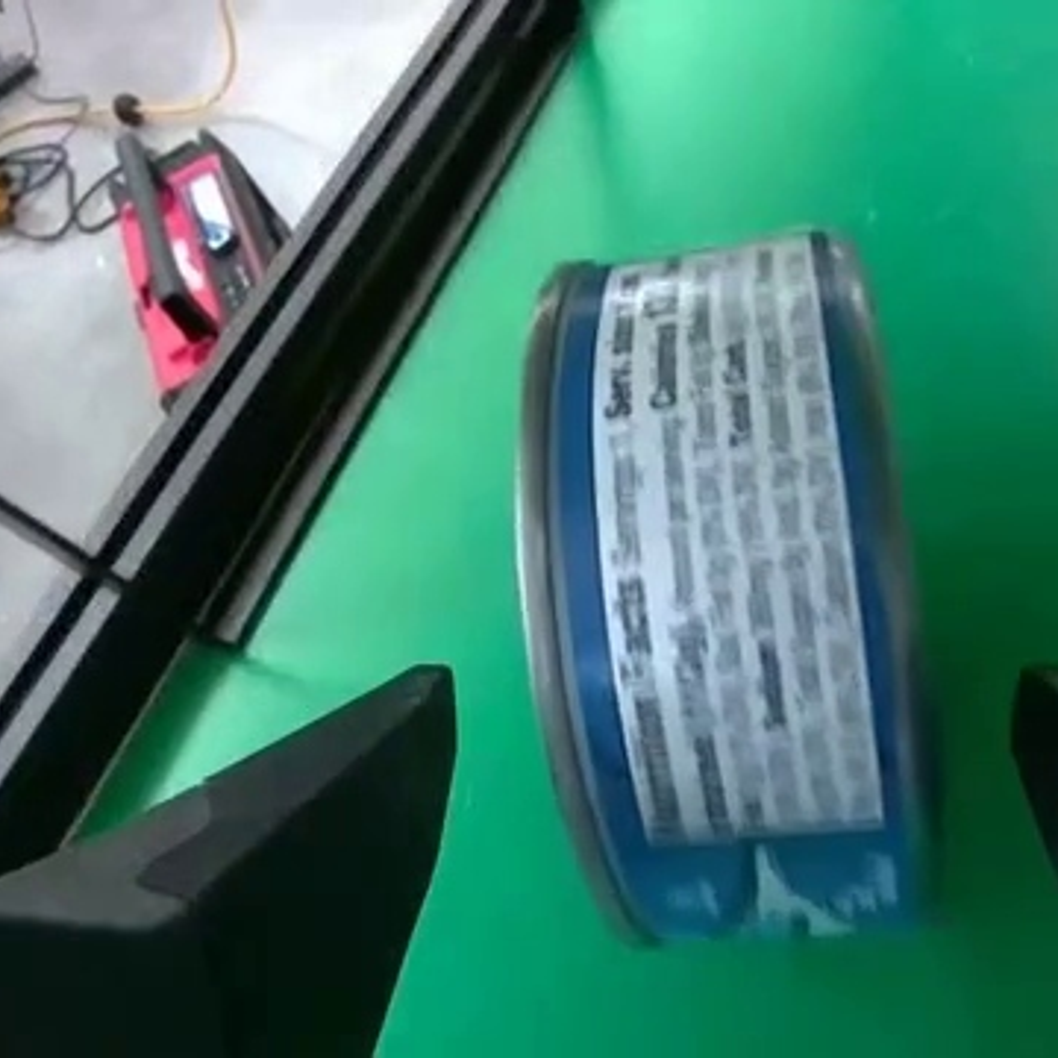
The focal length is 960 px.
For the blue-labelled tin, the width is 1.5 inches.
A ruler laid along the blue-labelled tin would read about 3.1 inches.
